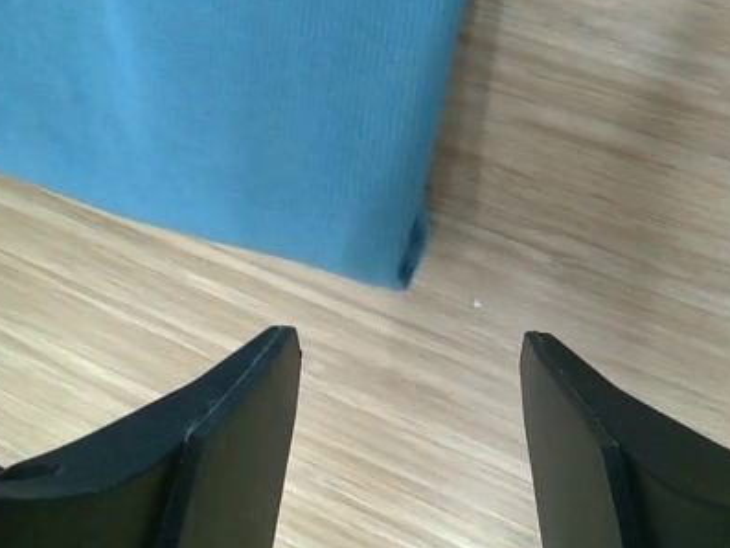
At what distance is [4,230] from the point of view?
9.92 inches

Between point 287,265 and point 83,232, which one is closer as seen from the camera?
point 287,265

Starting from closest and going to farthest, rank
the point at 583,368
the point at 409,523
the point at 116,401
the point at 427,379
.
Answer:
the point at 583,368 → the point at 427,379 → the point at 409,523 → the point at 116,401

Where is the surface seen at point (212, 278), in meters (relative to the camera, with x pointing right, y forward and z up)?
(-0.046, 0.221, -0.001)

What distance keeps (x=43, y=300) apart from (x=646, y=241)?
0.657ft

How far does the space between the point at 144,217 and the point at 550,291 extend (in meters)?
0.108

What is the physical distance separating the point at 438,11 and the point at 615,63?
1.58 inches

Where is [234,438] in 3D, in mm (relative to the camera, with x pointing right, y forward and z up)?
(-17, 98, -22)

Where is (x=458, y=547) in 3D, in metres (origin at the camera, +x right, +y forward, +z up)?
(0.029, 0.219, -0.083)

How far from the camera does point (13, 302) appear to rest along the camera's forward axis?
26.3cm

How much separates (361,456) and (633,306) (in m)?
0.097

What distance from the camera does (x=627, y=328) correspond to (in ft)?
0.565

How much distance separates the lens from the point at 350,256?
174mm

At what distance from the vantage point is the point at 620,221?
6.45 inches

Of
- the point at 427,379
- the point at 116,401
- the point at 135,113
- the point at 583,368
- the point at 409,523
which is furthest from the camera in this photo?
the point at 116,401

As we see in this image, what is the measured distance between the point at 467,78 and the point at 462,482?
115 millimetres

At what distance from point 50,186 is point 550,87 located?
0.137 meters

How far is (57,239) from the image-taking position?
0.798 feet

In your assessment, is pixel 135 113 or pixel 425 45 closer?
pixel 425 45

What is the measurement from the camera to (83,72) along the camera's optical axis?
0.185 m

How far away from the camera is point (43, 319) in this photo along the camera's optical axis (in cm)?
26.0

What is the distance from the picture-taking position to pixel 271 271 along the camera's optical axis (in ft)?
0.692

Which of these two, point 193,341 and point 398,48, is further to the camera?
point 193,341
